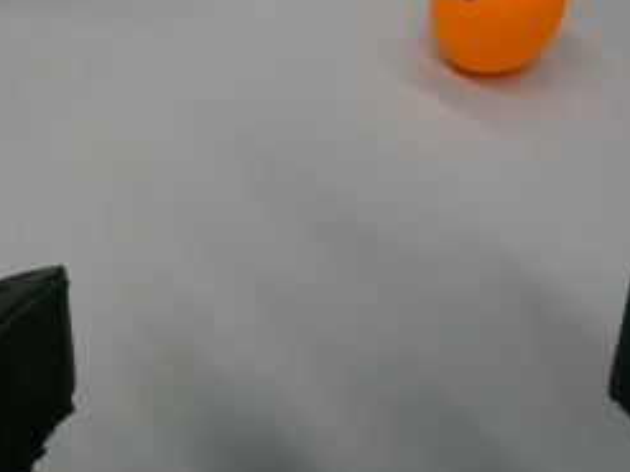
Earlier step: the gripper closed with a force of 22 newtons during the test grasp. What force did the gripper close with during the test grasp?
The gripper closed with a force of 22 newtons.

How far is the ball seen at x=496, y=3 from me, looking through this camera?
16 centimetres

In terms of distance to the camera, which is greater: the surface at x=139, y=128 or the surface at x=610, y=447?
the surface at x=139, y=128

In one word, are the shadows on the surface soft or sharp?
Soft

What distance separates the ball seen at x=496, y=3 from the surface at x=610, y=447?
12 centimetres

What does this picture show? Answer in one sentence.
It shows a gripper's view of a light surface with an orange ball near the top, between two dark fingertips at the sides.

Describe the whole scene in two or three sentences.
A round orange object rests on a plain, pale grey surface, partly cut off by the top edge of the view. Dark gripper fingers show at the left and right edges. Soft shadows fall across the otherwise empty surface.

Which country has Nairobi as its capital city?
Kenya

